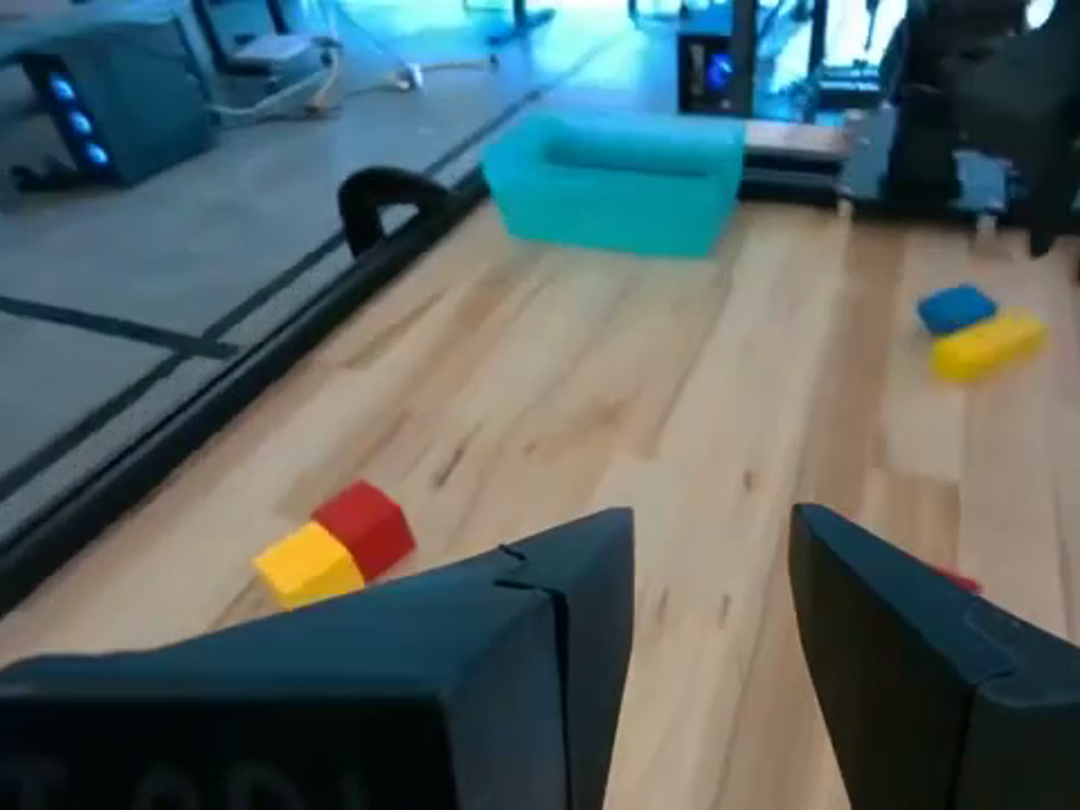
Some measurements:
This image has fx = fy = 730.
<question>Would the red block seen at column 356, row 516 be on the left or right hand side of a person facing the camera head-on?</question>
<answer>right</answer>
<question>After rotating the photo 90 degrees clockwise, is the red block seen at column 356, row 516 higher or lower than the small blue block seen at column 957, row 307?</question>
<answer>higher</answer>
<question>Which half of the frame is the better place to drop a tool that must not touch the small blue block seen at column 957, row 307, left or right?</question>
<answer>left</answer>
